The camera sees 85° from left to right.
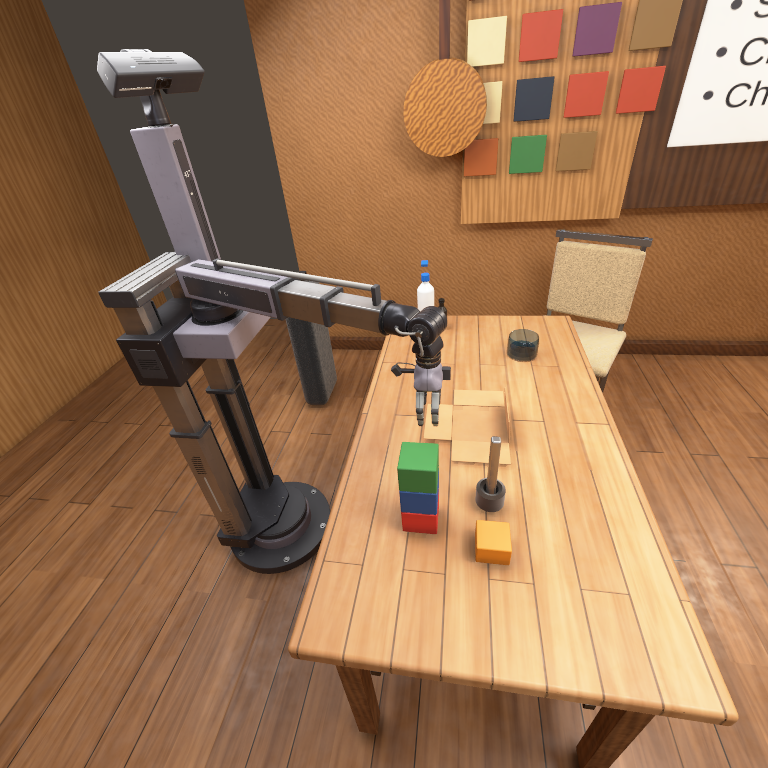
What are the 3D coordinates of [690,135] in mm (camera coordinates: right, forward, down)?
(1566, 2120, -1269)

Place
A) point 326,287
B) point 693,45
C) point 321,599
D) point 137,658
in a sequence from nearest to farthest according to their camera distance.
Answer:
point 321,599, point 326,287, point 137,658, point 693,45

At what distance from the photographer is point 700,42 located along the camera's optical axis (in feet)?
6.278

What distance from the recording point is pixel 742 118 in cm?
204.8

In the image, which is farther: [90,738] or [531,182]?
[531,182]

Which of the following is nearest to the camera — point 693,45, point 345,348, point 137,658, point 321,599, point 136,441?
point 321,599

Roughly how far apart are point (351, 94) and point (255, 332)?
1.766 m

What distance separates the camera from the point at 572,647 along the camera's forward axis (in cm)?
83.6

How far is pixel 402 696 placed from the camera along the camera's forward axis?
141.1cm

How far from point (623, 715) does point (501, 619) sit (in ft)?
1.248

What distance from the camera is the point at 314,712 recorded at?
139.4 cm

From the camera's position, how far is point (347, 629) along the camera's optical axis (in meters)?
0.898

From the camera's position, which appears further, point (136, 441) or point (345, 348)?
point (345, 348)

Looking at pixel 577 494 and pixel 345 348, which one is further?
pixel 345 348

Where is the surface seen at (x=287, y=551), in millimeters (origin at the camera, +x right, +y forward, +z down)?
(-428, 1841, 743)

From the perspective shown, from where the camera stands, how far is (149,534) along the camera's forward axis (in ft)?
6.654

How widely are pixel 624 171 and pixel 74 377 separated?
3.844 m

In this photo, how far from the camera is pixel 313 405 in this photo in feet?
9.036

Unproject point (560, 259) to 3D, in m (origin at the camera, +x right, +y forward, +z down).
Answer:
(0.988, 2.322, -0.697)

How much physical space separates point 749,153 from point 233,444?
294.3 centimetres

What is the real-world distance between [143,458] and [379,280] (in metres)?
1.900

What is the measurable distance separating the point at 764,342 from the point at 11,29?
5.212 metres

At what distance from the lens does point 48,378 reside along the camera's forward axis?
2.866 metres
